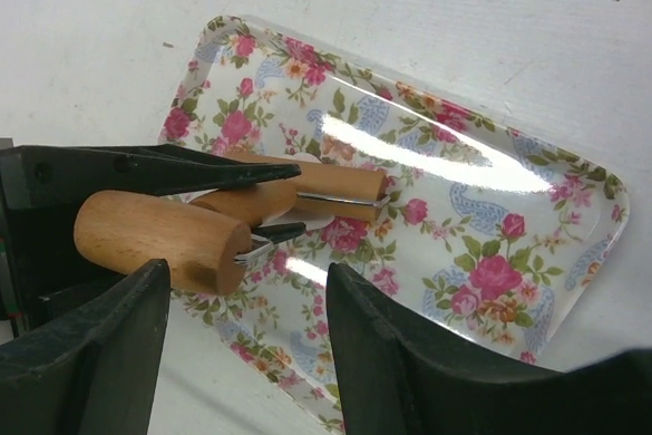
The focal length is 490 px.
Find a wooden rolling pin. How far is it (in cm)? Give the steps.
Location: (337, 181)
Opposite edges: (300, 209), (306, 162)
Apparent size = √((306 - 300)² + (209 - 162)²) = 47 px
Physical size ≈ 2.8 cm
Depth = focal length × physical size / apparent size = 490 × 2.8 / 47 = 29.2 cm
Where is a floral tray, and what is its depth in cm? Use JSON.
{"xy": [484, 245], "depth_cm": 27.4}
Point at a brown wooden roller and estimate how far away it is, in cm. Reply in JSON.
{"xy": [136, 228], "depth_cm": 16.6}
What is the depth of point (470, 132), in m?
0.277
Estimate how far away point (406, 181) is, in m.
0.298
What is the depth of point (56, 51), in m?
0.482
